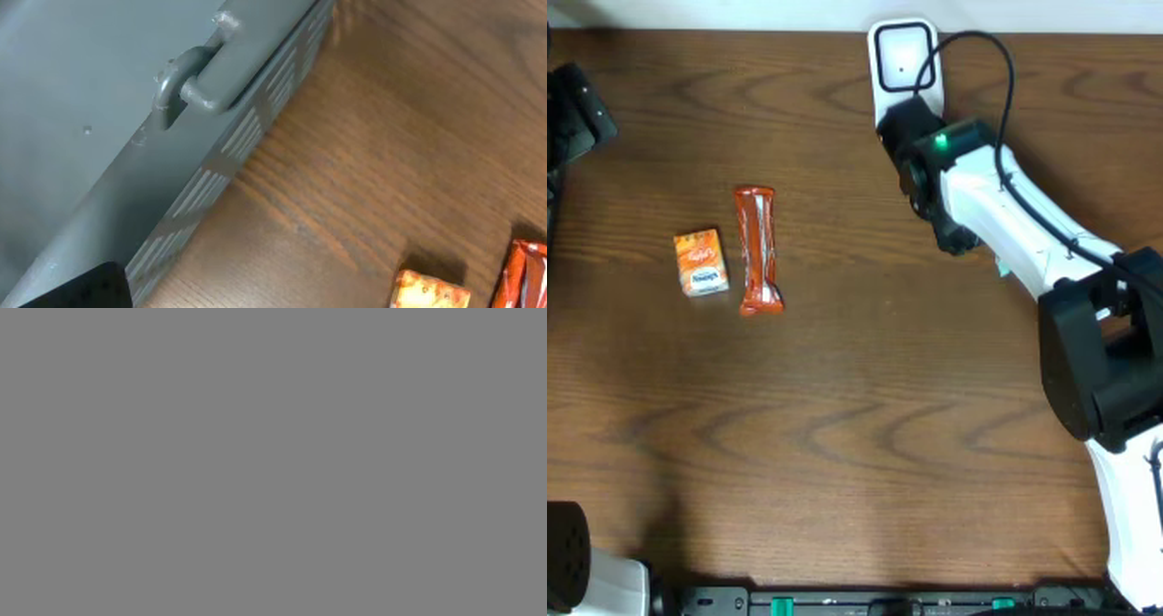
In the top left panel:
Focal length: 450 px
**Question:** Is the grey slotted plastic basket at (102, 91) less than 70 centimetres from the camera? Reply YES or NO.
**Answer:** YES

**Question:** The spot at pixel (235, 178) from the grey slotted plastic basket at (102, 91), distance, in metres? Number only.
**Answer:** 0.133

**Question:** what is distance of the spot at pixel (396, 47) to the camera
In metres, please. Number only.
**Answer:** 0.384

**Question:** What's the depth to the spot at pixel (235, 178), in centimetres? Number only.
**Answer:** 37.8

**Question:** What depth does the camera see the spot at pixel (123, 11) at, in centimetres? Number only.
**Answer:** 40.2

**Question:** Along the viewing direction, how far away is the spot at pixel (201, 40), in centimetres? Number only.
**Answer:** 39.3

